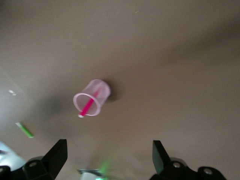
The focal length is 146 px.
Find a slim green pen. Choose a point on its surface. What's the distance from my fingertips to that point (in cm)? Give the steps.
Where the fingertips would meet: at (111, 143), depth ≈ 16.4 cm
Slim green pen: at (25, 129), depth ≈ 92.9 cm
Ahead = object depth - fingertip depth = 92.9 - 16.4 = 76.5 cm
Right of the fingertips ≈ -60.7 cm
Down from the fingertips ≈ 19.5 cm
Straight-line distance = √(ahead² + right² + down²) = √(76.5² + (-60.7)² + 19.5²) = 99.6 cm
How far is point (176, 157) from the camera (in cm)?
60.3
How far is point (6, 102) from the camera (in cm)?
82.8
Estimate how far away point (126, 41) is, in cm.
40.9
